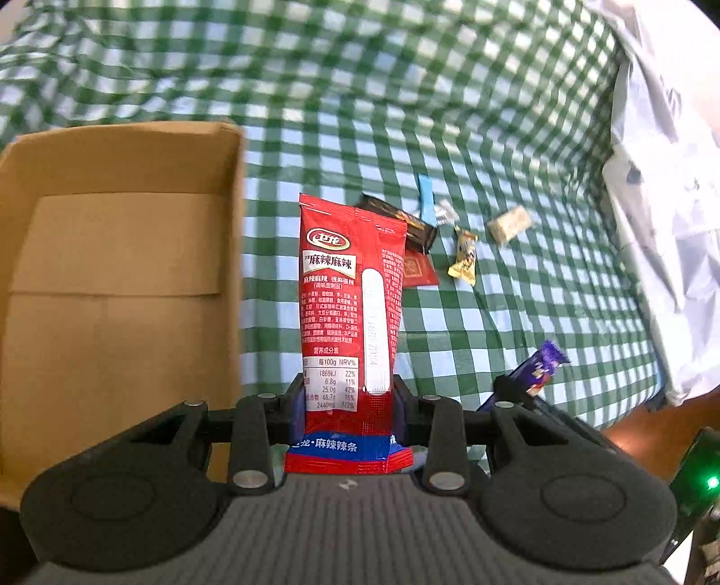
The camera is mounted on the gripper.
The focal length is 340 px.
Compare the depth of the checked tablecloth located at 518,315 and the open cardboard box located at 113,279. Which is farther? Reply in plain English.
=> The checked tablecloth is deeper.
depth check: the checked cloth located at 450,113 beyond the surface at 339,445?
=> Yes
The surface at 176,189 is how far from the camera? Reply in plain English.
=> Its depth is about 33.8 cm.
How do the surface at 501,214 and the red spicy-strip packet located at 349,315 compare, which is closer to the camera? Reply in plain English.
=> The red spicy-strip packet located at 349,315.
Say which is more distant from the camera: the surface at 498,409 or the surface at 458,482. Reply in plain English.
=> The surface at 498,409 is more distant.
